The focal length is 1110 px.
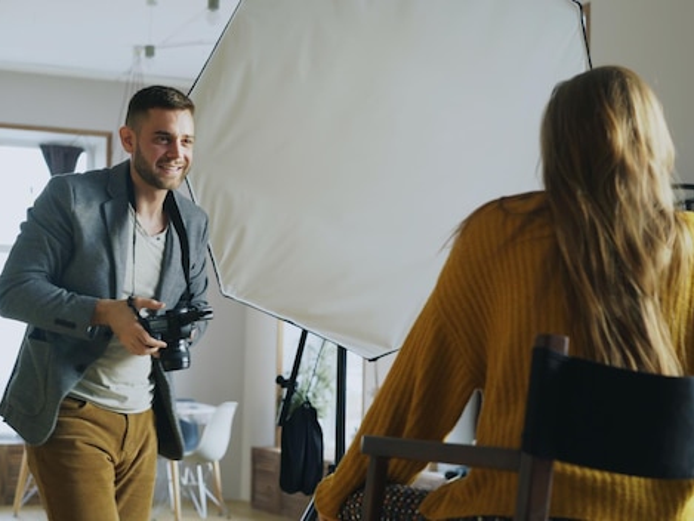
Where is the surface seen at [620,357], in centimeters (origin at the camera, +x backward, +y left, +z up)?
(-126, -31, -11)

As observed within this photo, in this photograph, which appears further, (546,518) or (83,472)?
(83,472)

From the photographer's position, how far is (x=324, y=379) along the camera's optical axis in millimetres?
7528

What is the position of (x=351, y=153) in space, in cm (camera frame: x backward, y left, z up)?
(-218, -1, 21)

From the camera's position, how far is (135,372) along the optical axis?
2309mm

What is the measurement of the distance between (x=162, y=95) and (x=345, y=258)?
0.51 meters

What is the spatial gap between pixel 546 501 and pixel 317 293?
1.07m

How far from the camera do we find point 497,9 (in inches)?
92.0

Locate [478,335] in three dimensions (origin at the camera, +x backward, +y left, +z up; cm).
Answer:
(-137, -16, -9)

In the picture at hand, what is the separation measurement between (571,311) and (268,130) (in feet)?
3.26

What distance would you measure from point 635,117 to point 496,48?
106cm

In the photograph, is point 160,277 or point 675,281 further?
point 160,277

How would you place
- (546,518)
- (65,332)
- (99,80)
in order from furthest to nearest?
(99,80) > (65,332) > (546,518)

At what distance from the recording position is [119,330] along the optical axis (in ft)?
7.02

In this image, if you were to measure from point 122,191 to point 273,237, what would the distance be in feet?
1.26

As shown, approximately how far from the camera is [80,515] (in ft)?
7.21

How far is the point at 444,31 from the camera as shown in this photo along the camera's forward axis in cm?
228

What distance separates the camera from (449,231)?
2.31 metres

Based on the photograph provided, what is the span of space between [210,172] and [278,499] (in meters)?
5.75

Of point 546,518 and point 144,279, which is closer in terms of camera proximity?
point 546,518

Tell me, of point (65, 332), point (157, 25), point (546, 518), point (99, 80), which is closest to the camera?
point (546, 518)

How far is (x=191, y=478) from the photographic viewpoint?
811 centimetres

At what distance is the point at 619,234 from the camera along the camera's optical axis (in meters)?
1.27
